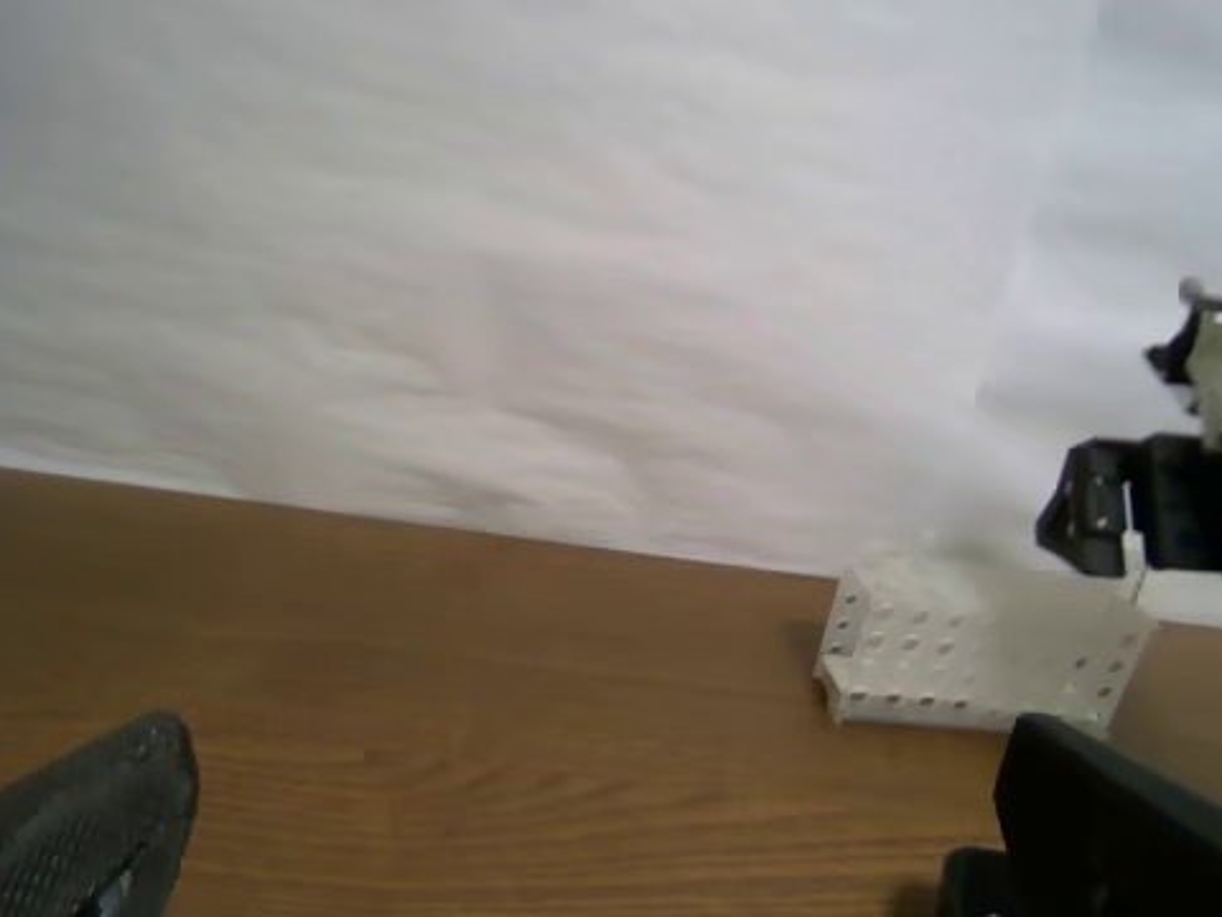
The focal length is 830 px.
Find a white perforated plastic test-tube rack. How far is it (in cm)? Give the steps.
Location: (968, 645)
Opposite edges: (822, 636), (1140, 653)
Apparent size = √((1140 − 822)² + (653 − 636)²) = 318 px
Real size ≈ 19.0 cm
Depth = focal length × real size / apparent size = 830 × 19.0 / 318 = 49.6 cm
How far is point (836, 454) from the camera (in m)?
0.64
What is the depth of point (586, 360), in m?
0.61
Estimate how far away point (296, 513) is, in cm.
65.6
